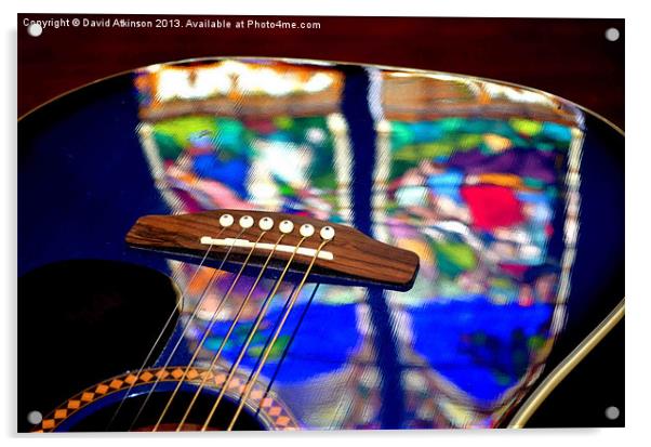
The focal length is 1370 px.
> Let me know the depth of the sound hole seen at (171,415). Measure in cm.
70.2 centimeters.
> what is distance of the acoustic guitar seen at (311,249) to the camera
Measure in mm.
713 millimeters.
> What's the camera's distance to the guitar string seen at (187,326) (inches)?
27.8 inches.
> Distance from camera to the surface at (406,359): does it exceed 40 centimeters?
Yes.
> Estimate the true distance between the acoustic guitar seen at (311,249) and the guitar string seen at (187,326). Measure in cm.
7.5 centimeters.
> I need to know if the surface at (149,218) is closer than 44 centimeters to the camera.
No.
